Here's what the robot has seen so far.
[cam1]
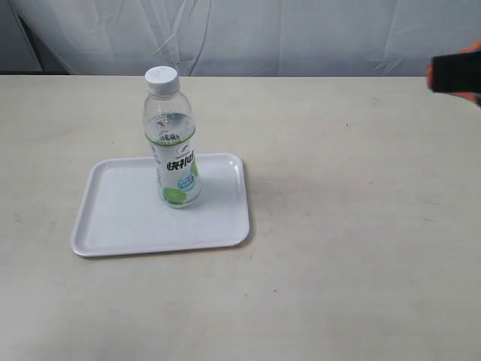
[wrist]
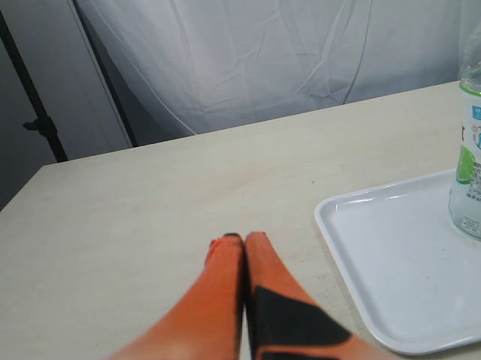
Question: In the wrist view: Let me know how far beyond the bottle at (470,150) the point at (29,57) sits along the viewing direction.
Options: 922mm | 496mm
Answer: 496mm

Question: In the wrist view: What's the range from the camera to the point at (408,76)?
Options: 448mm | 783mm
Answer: 783mm

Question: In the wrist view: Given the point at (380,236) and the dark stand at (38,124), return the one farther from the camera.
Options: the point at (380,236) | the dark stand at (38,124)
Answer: the dark stand at (38,124)

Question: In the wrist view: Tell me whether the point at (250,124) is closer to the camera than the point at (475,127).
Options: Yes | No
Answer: No

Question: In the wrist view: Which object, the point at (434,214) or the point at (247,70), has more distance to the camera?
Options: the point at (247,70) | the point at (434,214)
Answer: the point at (247,70)

